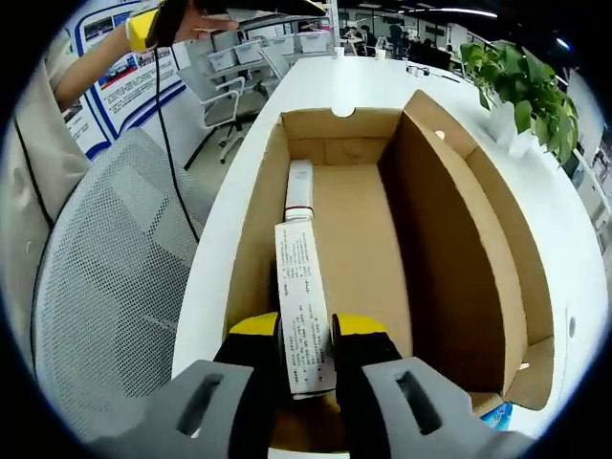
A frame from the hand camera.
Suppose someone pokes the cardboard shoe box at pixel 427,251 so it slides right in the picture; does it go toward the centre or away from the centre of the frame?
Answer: away from the centre
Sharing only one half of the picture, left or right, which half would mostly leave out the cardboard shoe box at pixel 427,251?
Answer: left
